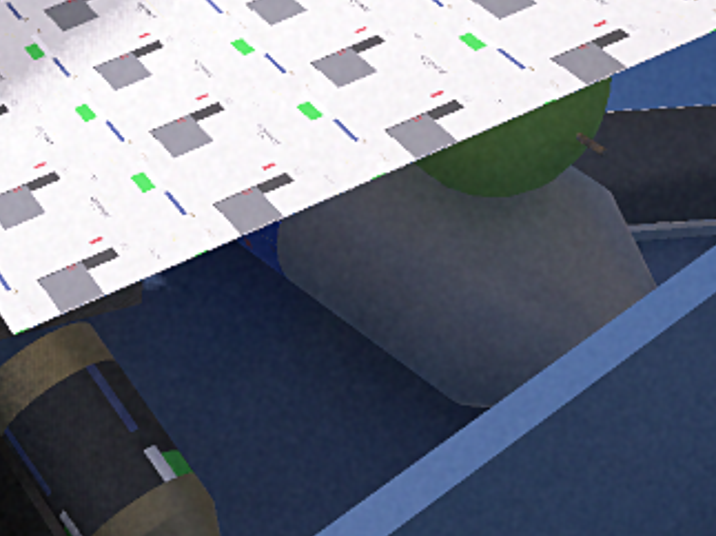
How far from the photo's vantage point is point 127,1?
768mm

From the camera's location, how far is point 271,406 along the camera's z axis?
31.42 inches

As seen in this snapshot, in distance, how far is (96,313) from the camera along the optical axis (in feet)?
2.692

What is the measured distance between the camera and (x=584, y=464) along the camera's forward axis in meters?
0.538

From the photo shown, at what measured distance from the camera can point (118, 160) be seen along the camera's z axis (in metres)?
0.680

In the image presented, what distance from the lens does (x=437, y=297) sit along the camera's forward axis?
75.7 centimetres
